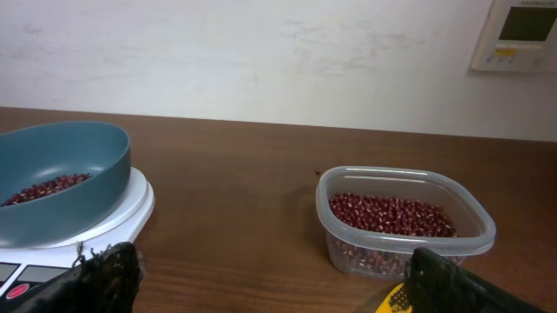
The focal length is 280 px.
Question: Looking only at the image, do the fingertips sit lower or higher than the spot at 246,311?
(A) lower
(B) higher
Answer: B

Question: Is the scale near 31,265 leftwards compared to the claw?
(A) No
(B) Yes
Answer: B

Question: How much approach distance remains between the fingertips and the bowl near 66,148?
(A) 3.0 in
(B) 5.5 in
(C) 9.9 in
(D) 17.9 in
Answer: C

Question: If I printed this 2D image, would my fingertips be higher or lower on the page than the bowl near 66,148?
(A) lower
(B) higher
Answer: A

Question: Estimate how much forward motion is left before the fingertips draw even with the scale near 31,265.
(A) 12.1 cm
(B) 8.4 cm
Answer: A

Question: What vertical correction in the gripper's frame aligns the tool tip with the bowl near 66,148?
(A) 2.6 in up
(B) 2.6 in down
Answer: B

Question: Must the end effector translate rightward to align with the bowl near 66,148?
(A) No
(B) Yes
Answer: A

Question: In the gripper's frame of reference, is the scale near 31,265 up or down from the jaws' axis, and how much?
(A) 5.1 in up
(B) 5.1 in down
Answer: B

